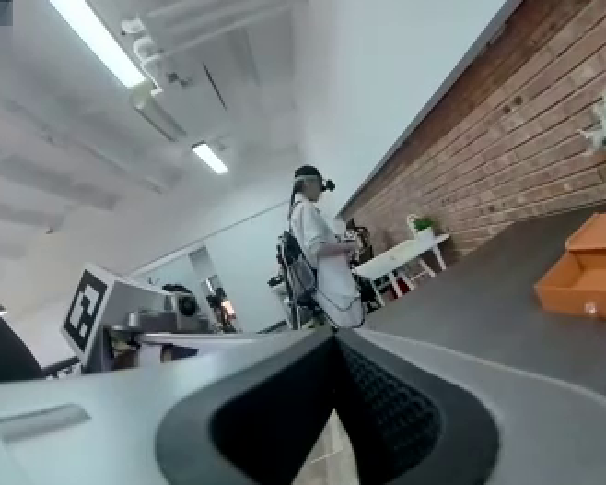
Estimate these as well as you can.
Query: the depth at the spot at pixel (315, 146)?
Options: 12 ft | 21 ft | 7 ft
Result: 12 ft
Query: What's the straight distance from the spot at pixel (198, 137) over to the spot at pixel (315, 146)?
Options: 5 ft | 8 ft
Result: 5 ft
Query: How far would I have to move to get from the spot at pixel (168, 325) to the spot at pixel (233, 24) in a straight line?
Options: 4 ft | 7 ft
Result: 7 ft
